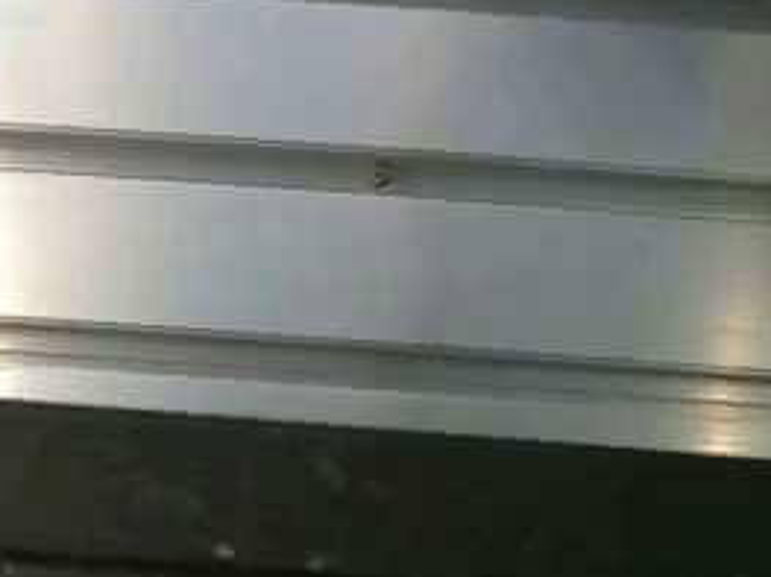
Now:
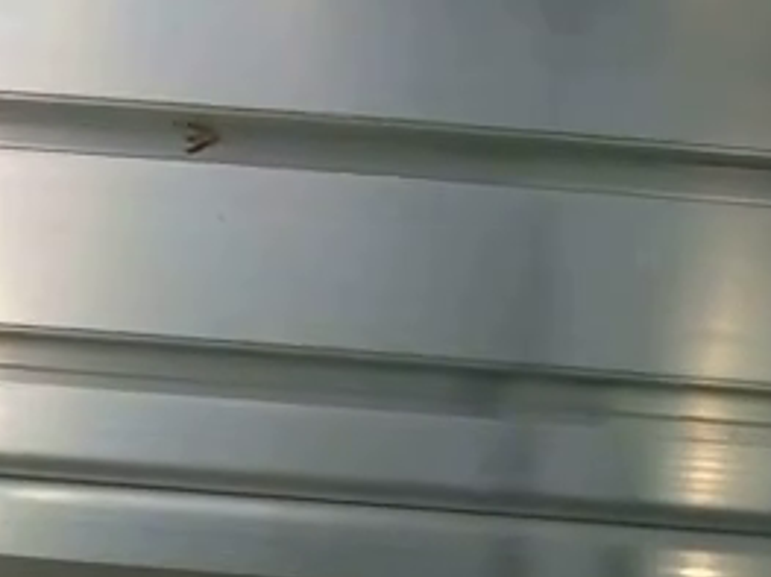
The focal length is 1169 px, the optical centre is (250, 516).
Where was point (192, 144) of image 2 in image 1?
[378, 180]
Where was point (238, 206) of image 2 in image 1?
[406, 234]
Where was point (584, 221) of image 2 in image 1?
[701, 247]
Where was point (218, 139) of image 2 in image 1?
[394, 176]
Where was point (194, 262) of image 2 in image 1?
[368, 282]
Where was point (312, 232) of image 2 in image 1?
[468, 257]
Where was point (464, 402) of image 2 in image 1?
[597, 402]
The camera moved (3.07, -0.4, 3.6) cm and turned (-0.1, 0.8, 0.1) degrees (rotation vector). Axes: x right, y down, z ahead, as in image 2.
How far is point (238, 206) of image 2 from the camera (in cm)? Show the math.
In image 1: (406, 234)
Lens distortion: small
Corrected for the turn = (406, 234) rotated by (0.1, -0.8, -0.1) degrees = (389, 232)
Parallax in x = 389 - 238 = 151 px
Pixels from centre = 389 - 250 = 139 px
Depth = (focal length · move right - pixels from centre · move ahead) / parallax = (1169 · 3.07 - 139 · 3.6) / 151 = (3588.83 - 500.4) / 151 = 3088.43 / 151 = 20.5 cm
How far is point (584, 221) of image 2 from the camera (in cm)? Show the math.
In image 1: (701, 247)
Lens distortion: small
Corrected for the turn = (701, 247) rotated by (0.1, -0.8, -0.1) degrees = (682, 246)
Parallax in x = 682 - 584 = 98 px
Pixels from centre = 682 - 250 = 432 px
Depth = (focal length · move right - pixels from centre · move ahead) / parallax = (1169 · 3.07 - 432 · 3.6) / 98 = (3588.83 - 1555.2) / 98 = 2033.63 / 98 = 20.8 cm
